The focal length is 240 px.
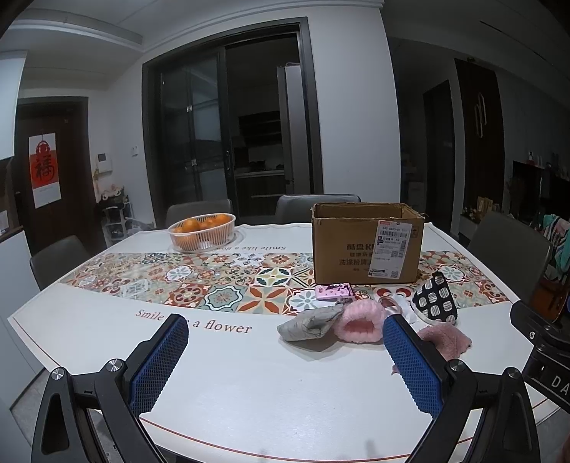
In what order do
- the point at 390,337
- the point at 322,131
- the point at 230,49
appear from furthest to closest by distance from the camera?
the point at 230,49, the point at 322,131, the point at 390,337

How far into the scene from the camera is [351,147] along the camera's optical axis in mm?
1569

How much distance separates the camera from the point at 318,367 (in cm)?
28.8

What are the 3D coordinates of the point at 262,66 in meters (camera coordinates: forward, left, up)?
(2.519, 0.283, 2.146)

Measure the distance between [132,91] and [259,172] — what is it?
230.4 cm

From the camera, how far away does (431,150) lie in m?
2.991

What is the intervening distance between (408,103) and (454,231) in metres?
2.244

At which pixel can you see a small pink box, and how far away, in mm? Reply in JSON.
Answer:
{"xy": [334, 291], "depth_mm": 420}

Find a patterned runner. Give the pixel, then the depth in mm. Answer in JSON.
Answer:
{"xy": [211, 279], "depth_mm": 564}

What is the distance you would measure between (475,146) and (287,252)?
2.688 meters

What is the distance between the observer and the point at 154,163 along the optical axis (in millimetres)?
1903

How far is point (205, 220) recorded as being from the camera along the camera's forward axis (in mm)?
900

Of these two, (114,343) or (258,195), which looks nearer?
(114,343)

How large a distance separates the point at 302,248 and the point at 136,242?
76.9 centimetres

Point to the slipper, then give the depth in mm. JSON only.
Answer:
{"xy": [359, 321], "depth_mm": 321}

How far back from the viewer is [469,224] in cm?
198.4

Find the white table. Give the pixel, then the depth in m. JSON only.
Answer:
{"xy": [249, 390], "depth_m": 0.255}

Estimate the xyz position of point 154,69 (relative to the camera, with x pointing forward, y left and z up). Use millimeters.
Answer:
(1613, 1233, 1588)

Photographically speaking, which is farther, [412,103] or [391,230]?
[412,103]

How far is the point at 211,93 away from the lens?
5.554ft

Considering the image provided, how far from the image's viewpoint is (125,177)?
1939 mm
